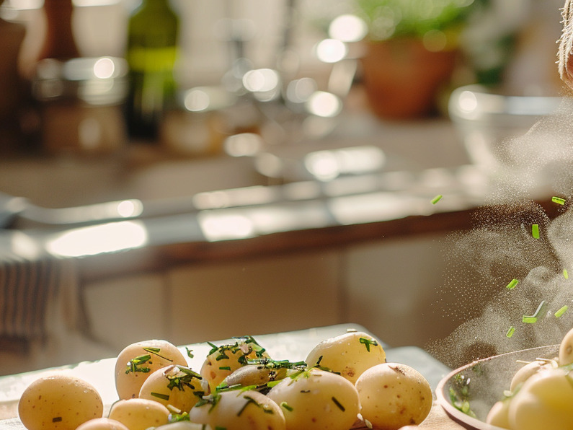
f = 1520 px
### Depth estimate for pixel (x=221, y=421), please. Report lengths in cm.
89.2 centimetres.

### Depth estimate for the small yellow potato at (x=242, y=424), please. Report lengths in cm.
88.9 centimetres.

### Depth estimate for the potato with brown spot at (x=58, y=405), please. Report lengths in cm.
94.0 centimetres.

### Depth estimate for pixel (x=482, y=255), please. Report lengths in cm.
108.6 centimetres.

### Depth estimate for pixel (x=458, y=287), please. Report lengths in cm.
109.9 centimetres.

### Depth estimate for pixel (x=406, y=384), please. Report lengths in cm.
95.8 centimetres.

